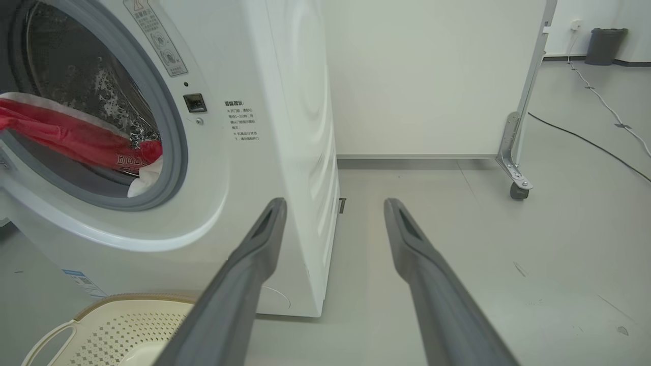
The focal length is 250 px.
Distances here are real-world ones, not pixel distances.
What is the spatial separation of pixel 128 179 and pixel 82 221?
0.119m

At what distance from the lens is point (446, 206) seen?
798mm

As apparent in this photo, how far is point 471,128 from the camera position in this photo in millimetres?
823

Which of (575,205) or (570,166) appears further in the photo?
(570,166)

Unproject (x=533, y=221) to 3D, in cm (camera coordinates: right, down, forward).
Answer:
(61.4, 7.4, 70.5)

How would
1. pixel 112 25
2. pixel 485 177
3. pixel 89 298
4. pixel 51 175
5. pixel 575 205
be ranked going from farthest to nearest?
pixel 485 177
pixel 575 205
pixel 89 298
pixel 51 175
pixel 112 25

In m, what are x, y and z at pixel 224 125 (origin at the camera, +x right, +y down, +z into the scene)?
(-0.109, -0.079, 0.282)

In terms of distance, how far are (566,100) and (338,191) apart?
165.6cm

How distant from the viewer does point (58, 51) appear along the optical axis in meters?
0.414

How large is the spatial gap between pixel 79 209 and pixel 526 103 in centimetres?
115.1

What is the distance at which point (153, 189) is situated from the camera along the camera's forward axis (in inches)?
14.72

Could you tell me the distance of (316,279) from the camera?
1.564ft

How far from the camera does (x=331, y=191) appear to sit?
706 mm

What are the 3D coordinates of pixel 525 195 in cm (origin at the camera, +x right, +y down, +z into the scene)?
(62.8, -0.2, 75.3)

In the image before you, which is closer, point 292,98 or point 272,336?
point 292,98

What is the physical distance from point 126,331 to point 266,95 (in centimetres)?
55.5

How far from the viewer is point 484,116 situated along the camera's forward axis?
0.796 m

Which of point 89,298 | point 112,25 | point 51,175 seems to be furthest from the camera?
point 89,298

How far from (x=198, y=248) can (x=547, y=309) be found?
0.698 metres

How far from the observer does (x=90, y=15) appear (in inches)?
9.63

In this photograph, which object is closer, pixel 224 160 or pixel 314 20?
pixel 224 160

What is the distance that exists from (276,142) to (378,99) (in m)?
0.626

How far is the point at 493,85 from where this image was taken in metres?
0.739
